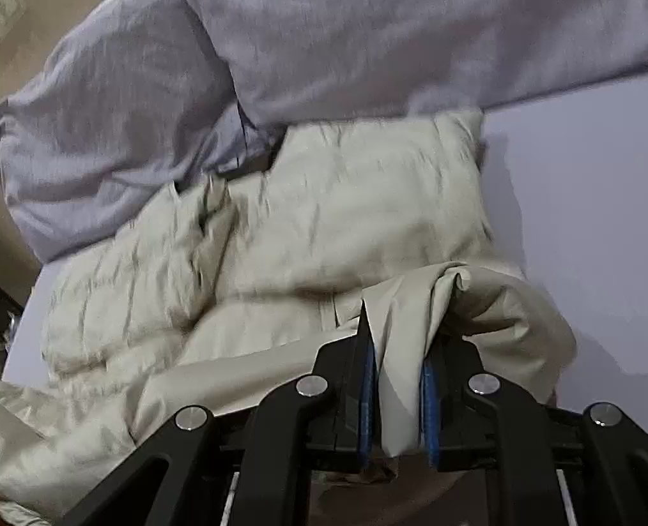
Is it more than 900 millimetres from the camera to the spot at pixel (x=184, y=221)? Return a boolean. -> False
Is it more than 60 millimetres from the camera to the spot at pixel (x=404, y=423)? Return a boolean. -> True
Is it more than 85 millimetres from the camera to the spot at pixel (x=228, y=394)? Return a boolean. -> True
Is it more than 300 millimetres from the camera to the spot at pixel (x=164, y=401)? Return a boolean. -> False
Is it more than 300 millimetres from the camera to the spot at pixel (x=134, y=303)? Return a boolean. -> True
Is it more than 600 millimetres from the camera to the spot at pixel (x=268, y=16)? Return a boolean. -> False
